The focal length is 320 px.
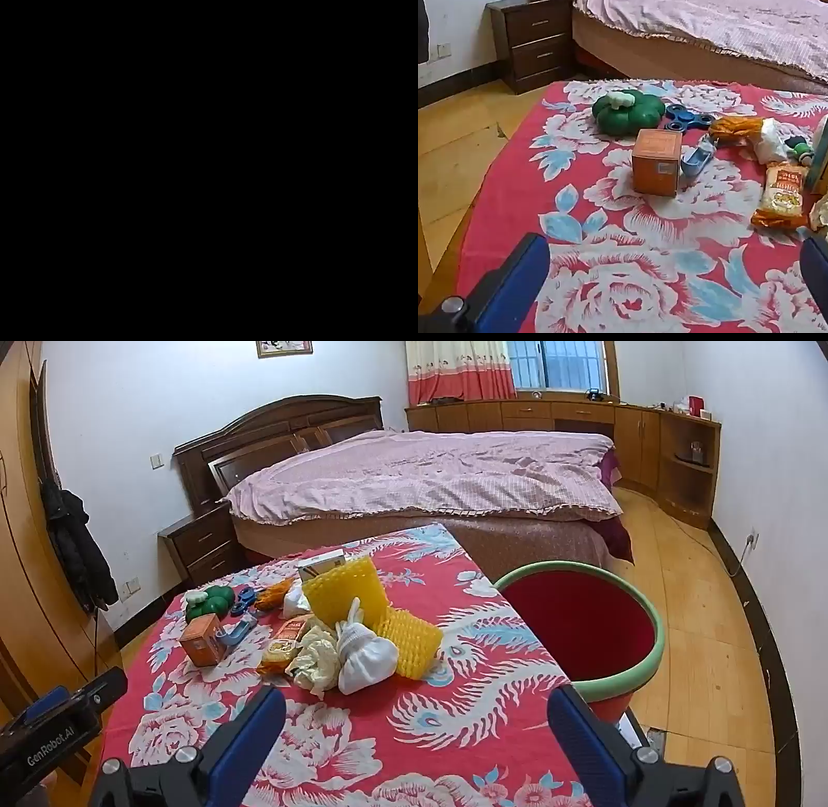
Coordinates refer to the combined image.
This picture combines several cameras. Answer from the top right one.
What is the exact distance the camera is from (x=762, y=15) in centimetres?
130.2

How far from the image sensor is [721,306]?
0.713 ft

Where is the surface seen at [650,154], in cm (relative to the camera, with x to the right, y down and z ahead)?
(2.5, -1.1, 29.6)

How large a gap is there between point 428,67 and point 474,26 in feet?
1.236

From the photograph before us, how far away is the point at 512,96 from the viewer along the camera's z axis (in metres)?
1.764

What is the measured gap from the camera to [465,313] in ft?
0.232

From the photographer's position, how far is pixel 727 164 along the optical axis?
1.142ft

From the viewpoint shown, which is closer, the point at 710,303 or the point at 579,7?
the point at 710,303

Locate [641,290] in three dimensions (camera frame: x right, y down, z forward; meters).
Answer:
(0.012, 0.095, 0.236)

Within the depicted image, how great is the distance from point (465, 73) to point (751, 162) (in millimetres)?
1963

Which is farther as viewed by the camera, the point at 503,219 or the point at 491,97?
the point at 491,97

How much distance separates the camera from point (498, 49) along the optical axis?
5.851ft

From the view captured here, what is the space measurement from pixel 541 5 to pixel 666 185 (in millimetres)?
1616

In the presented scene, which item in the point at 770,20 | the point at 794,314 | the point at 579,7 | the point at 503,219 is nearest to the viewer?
the point at 794,314

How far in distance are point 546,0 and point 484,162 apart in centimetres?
92.1

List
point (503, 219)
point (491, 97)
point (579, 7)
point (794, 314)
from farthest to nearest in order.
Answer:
point (491, 97) > point (579, 7) > point (503, 219) > point (794, 314)

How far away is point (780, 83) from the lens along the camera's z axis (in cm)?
87.3

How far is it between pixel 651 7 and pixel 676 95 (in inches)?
41.22

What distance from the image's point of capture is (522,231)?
28.8 cm

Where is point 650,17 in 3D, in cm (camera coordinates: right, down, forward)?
(10.3, -64.5, 128.8)

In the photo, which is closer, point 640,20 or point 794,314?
point 794,314

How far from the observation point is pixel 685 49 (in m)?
1.134

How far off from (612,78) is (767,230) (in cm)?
147.0
